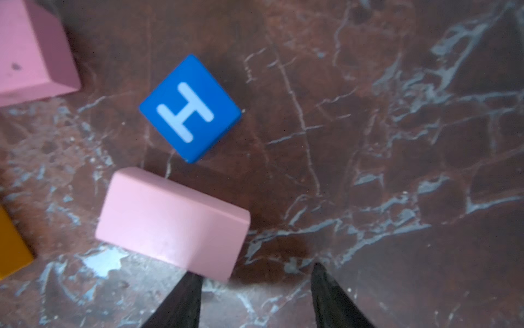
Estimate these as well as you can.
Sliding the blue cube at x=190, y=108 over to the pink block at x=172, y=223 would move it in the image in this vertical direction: down.
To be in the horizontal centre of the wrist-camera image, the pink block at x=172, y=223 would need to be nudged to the right.
